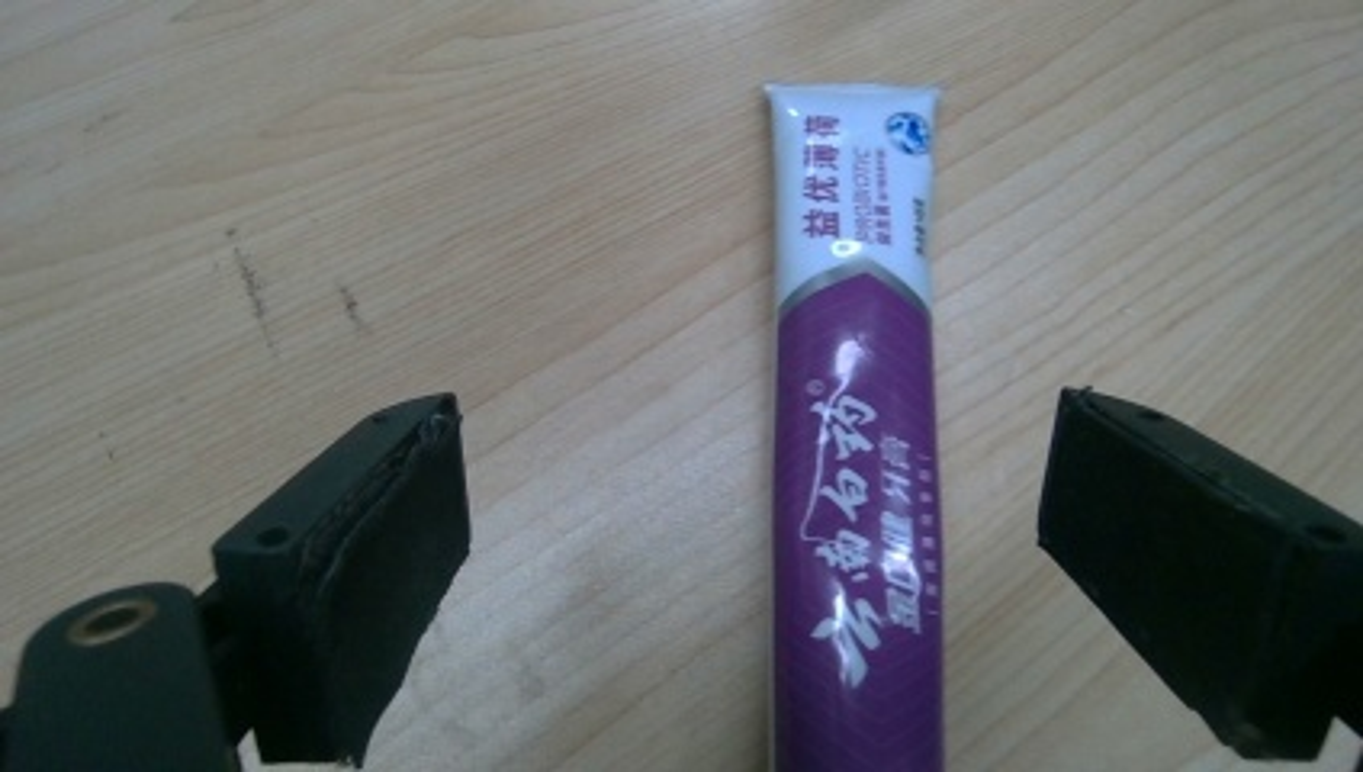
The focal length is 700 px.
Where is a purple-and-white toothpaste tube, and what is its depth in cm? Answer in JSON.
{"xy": [853, 468], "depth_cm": 13.7}
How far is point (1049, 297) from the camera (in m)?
0.171
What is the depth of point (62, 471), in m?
0.164
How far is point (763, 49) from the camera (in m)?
0.201
